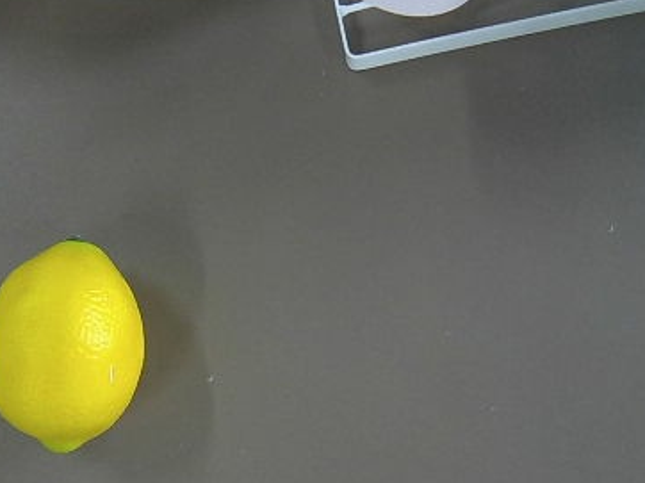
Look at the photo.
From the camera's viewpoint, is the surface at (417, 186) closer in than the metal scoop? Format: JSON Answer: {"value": null}
Estimate the distance that separates the surface at (553, 191) and the surface at (517, 73). Use mm. Format: JSON Answer: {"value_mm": 61}
